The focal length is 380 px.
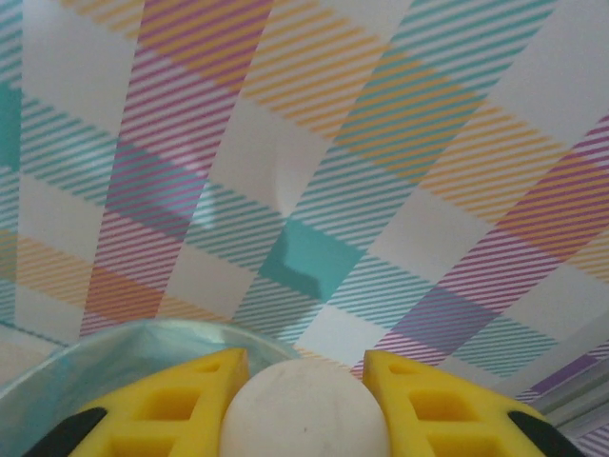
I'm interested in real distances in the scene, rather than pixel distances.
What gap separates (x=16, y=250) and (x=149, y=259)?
6.49 inches

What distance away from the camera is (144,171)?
1.177 feet

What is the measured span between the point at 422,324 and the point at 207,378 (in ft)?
1.335

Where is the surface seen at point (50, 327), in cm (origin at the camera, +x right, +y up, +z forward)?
(-34.4, -13.4, 51.1)

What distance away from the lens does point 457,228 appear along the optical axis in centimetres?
36.0

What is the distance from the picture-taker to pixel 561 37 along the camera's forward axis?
10.31 inches

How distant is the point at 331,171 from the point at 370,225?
0.069 meters

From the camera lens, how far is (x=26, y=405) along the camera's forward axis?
208 mm

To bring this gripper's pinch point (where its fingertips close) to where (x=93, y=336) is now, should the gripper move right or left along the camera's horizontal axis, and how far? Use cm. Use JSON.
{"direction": "left", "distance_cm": 13.5}

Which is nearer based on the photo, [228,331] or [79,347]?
[79,347]

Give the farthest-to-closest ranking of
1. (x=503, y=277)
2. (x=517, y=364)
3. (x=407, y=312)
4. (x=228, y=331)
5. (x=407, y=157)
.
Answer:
(x=517, y=364) → (x=407, y=312) → (x=503, y=277) → (x=407, y=157) → (x=228, y=331)

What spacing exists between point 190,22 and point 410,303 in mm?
346

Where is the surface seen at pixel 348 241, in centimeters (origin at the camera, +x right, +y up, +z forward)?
(5.0, -1.2, 38.1)

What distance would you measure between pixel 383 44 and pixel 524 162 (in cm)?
15.7

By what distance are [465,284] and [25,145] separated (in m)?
0.464

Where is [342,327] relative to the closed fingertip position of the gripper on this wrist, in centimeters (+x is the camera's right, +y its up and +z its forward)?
(5.0, -8.4, 36.3)

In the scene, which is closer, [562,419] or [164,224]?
[164,224]

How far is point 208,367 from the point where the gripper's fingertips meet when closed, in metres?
0.025

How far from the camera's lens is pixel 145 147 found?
1.128 feet

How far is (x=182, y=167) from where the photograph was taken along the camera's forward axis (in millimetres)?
352

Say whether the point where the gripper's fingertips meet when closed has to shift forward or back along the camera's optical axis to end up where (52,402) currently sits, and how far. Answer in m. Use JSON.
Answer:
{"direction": "forward", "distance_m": 0.133}

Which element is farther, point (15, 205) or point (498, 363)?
point (498, 363)

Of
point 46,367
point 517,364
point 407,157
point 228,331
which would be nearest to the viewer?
point 46,367

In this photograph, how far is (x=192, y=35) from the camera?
28.6 cm

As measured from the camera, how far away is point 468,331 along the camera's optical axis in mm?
439

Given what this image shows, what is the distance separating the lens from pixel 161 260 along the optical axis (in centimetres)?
42.1

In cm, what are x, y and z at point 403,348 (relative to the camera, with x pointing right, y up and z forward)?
(13.0, -14.9, 46.7)
